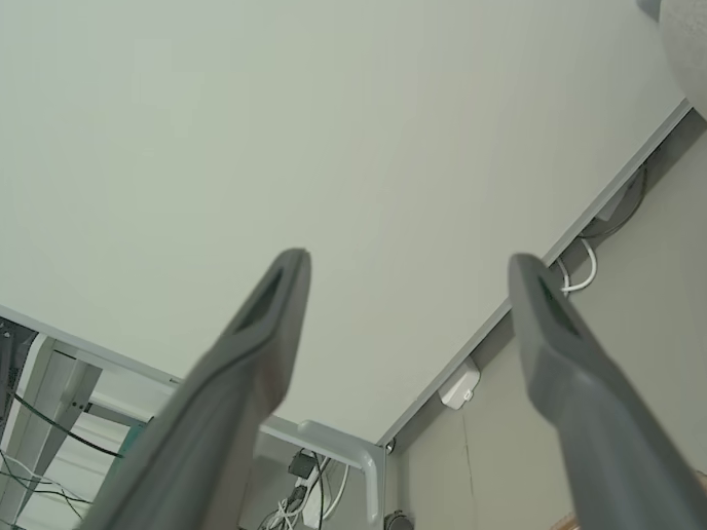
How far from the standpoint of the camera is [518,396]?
837 millimetres

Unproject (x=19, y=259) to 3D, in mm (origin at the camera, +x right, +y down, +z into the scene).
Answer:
(-531, -10, 854)

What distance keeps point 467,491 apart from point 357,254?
0.448m

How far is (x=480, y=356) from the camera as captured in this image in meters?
1.002

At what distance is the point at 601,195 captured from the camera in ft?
2.430

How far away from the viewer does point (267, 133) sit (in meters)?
0.717

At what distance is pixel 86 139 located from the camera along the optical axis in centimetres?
73.7

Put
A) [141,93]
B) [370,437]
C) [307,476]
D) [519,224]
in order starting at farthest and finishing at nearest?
[307,476]
[370,437]
[519,224]
[141,93]

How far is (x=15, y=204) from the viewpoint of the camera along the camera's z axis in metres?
0.800

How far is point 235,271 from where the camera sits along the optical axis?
2.786 ft

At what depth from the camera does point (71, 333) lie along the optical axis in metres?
0.934

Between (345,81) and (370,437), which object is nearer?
(345,81)

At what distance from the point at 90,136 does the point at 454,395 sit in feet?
2.478

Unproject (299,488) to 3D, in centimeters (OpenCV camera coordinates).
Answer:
(-15.3, 64.1, 149.5)

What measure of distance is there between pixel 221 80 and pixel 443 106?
300mm

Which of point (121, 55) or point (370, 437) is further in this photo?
point (370, 437)

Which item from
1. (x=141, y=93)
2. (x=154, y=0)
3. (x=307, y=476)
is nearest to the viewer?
(x=154, y=0)

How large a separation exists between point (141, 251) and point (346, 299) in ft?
1.097

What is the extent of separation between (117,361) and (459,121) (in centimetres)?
73.0

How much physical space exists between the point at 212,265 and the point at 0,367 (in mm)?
496

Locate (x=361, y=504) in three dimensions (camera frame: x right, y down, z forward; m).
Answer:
(0.019, 0.556, 1.190)

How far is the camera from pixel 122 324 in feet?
3.017
